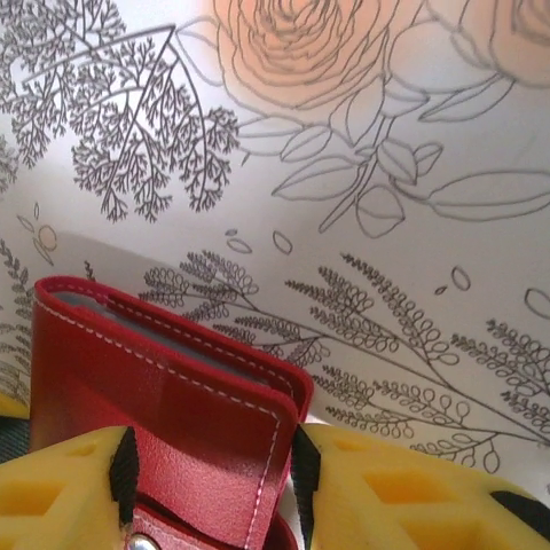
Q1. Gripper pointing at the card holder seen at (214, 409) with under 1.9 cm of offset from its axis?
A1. Yep.

